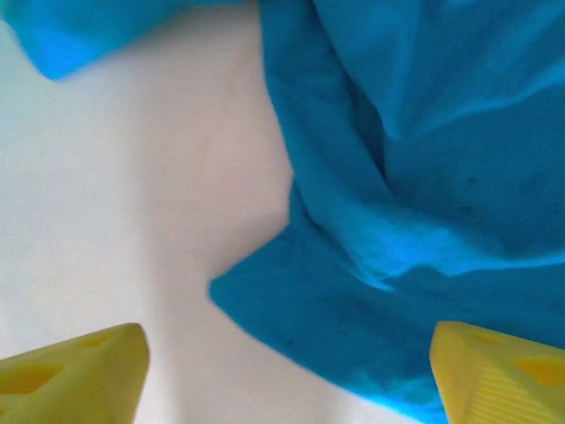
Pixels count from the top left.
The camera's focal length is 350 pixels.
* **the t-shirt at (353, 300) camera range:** 19.6cm
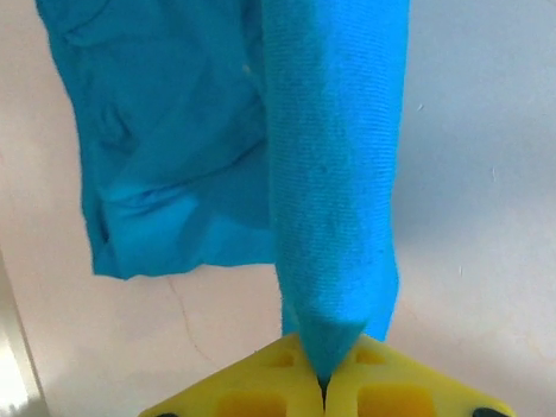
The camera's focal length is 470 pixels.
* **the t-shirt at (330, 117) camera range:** 7.1cm
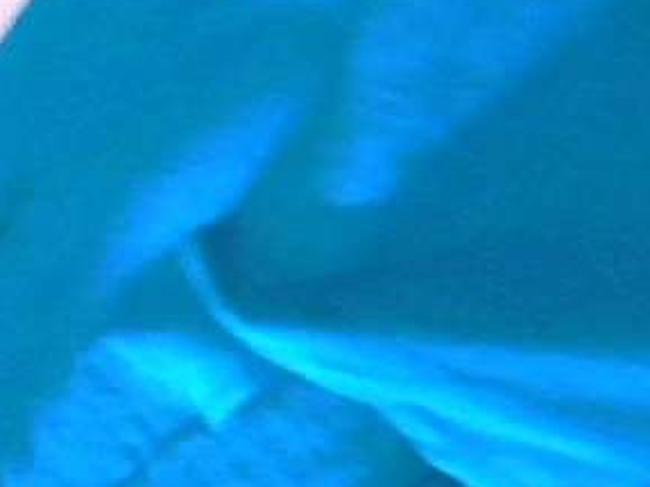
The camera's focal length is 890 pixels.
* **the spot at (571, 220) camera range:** 17.4cm
